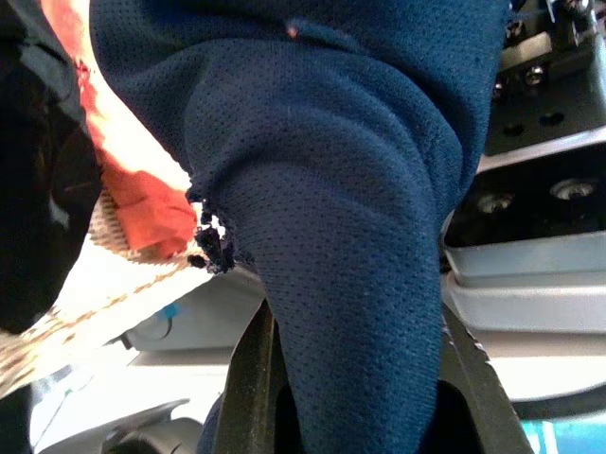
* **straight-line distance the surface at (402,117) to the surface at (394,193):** 1.6 centimeters
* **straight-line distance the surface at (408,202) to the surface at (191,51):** 4.9 centimeters
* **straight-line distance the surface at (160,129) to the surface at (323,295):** 5.1 centimeters
